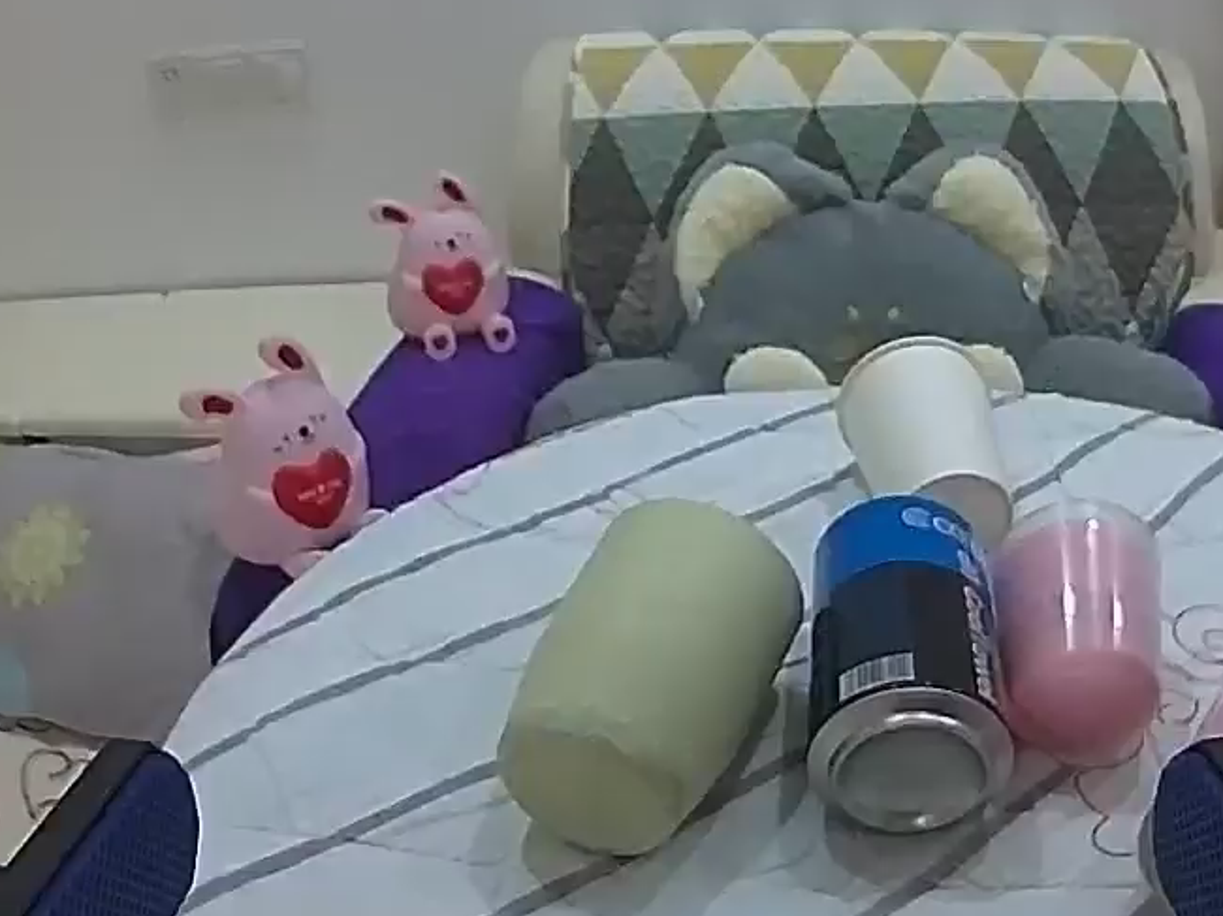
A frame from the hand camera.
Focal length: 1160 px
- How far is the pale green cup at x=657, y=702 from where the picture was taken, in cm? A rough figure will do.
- 33 centimeters
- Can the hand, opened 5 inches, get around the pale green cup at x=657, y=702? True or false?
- true
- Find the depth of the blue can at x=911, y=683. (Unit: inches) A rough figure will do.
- 13 inches
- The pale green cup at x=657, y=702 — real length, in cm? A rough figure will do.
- 12 centimeters
